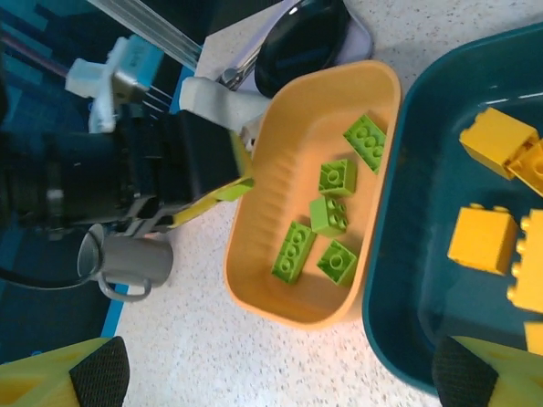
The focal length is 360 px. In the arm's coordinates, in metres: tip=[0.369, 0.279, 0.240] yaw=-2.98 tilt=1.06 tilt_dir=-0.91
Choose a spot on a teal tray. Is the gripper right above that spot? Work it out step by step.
Teal tray: at (411, 229)
Where the gripper would land: (491, 367)
Gap right in the picture ≈ -0.030 m
Gap up in the picture ≈ 0.106 m
Picture right, in the arm's axes = (cos(yaw), sin(yaw)) = (cos(-2.98), sin(-2.98)) = (-0.987, -0.161)
Picture up, in the arm's axes = (-sin(yaw), cos(yaw)) = (0.161, -0.987)
Move = gap right * picture right + gap up * picture up = -0.030 * (-0.987, -0.161) + 0.106 * (0.161, -0.987) = (0.047, -0.100) m
Target = tip + move = (0.369, 0.279) + (0.047, -0.100) = (0.416, 0.179) m
Distance to move = sqrt(0.047^2 + (-0.100)^2) = 0.110 m
Lined up (within 0.02 m)? 0.110 >= 0.02, so no
